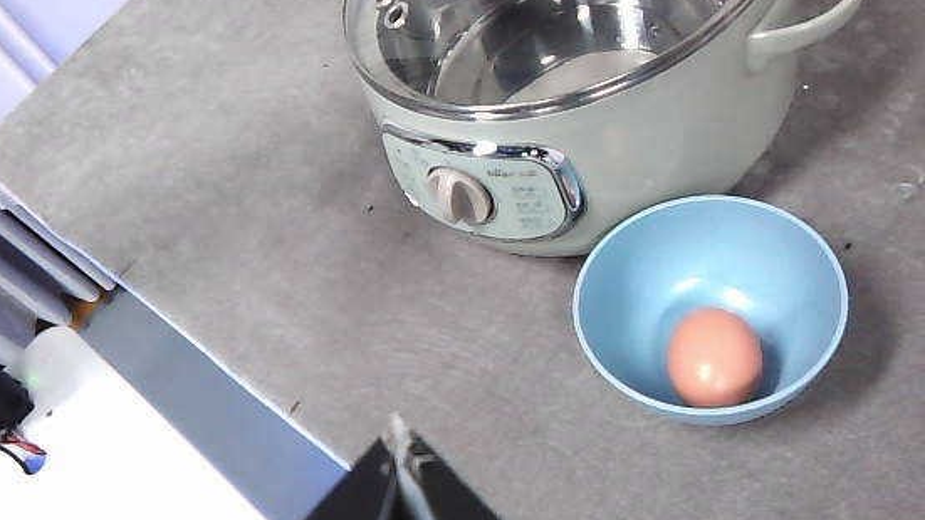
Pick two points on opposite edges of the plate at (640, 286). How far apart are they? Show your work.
Real span ≈ 11.9 cm
Edges: (588, 258), (833, 356)
Span in the image = √((833 - 588)² + (356 - 258)²) = 264 px
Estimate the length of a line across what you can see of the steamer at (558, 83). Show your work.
Real span ≈ 22.4 cm
Edges: (361, 83), (793, 83)
Span in the image = 793 - 361 = 432 px
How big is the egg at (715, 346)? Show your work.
Real span ≈ 5.1 cm
Edges: (715, 307), (715, 406)
Span in the image = 406 - 307 = 99 px
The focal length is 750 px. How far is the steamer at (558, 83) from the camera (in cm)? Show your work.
Distance from the camera = focal length · real span / span in the image = 750 · 22.4 / 432 = 38.9 cm
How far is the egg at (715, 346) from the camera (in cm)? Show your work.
Distance from the camera = focal length · real span / span in the image = 750 · 5.1 / 99 = 38.6 cm
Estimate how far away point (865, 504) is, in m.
0.341
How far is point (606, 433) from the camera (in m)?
0.400
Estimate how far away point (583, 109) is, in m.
0.347
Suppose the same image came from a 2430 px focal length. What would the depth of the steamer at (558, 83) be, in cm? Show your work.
Distance from the camera = focal length · real span / span in the image = 2430 · 22.4 / 432 = 126.0 cm
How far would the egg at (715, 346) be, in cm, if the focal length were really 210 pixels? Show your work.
Distance from the camera = focal length · real span / span in the image = 210 · 5.1 / 99 = 10.8 cm
